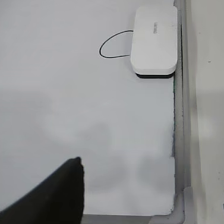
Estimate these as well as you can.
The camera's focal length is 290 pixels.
35 millimetres wide hole, the eraser at (154, 40) pass or not
(Y/N)
N.

